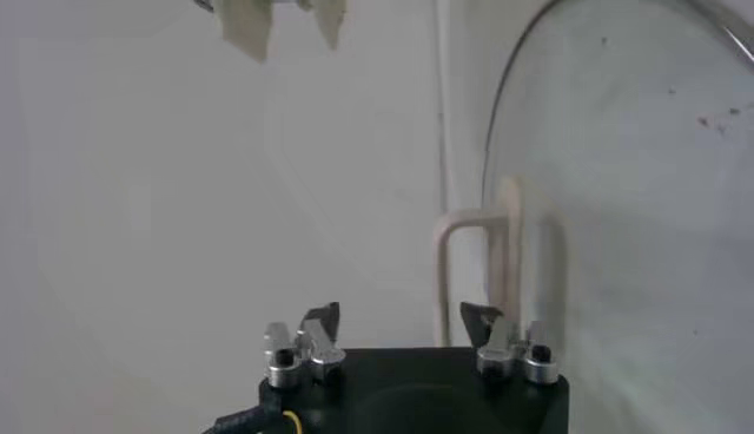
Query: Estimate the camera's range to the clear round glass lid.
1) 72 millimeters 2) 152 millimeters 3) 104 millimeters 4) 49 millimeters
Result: 2
